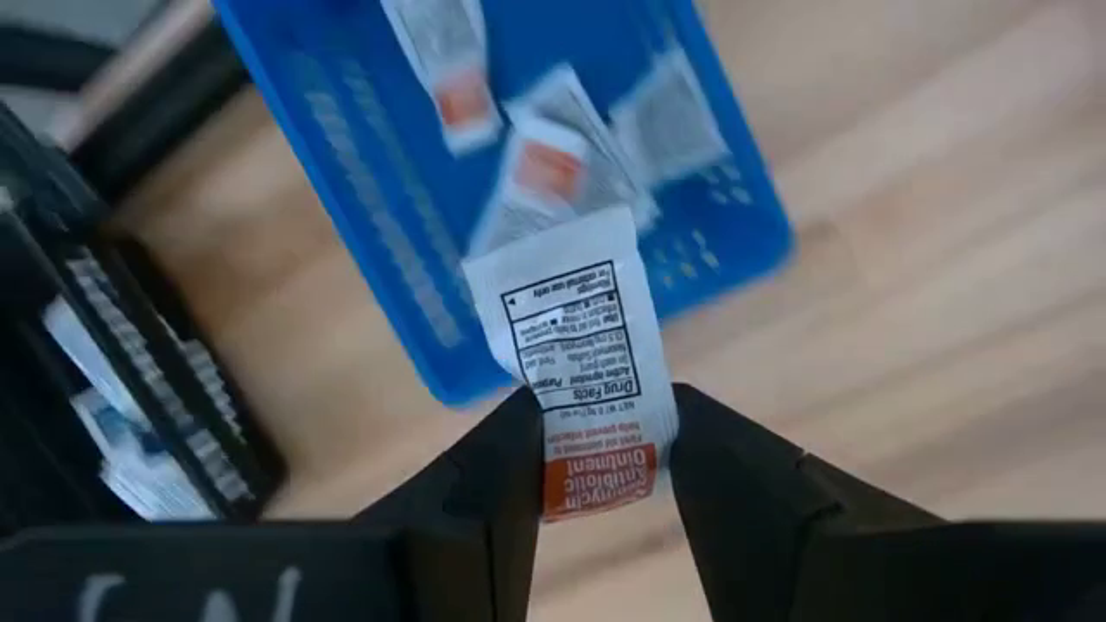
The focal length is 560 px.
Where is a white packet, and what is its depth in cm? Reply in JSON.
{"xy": [436, 49], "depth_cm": 19.5}
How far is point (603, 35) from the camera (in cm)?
18.9
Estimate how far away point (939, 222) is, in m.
0.188
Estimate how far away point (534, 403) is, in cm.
9.6
